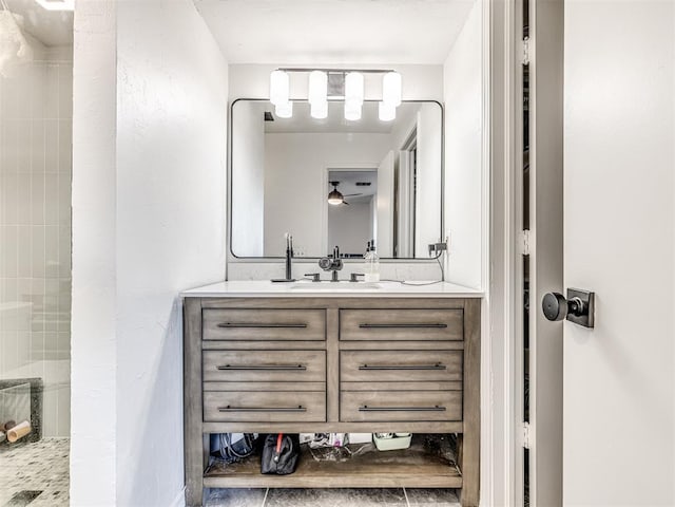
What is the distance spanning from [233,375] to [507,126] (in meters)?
1.47

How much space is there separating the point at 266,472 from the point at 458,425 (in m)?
0.83

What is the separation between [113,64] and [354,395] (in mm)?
1422

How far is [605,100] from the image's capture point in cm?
67

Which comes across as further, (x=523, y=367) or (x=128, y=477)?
(x=523, y=367)

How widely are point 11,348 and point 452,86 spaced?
2359 mm

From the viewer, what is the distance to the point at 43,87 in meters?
1.33

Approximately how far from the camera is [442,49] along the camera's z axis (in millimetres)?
2061

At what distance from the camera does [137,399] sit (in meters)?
1.19

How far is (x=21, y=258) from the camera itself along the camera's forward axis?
136cm

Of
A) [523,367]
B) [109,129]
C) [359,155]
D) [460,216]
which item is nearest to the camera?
[109,129]

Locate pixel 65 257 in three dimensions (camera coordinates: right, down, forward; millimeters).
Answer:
(-868, 12, 1165)

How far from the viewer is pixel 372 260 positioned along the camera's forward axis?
2166 mm

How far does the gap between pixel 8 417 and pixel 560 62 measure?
2.41m

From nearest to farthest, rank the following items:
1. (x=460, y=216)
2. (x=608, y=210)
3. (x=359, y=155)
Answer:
(x=608, y=210) → (x=460, y=216) → (x=359, y=155)

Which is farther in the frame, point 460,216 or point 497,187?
point 460,216

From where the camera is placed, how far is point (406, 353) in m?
1.51

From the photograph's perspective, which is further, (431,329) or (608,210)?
(431,329)

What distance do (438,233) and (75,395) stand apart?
1.86 meters

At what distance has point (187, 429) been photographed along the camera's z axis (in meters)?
1.49

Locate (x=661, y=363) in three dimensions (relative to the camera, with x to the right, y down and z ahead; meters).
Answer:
(0.50, 0.17, 0.56)

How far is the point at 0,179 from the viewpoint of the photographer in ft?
4.58

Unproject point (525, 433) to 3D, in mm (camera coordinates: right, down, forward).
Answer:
(696, 665, 1347)
